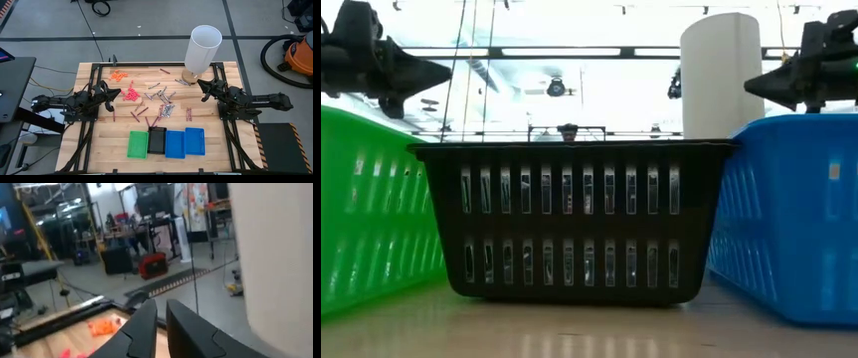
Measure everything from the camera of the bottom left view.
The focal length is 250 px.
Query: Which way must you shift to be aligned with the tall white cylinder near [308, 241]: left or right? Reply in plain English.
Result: For alignment with the tall white cylinder near [308, 241], the direction of travel is right.
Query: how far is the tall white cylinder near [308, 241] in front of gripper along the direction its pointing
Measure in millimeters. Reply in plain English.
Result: Depth-wise, along the approach, the tall white cylinder near [308, 241] lies in front of the fingers by 30 mm.
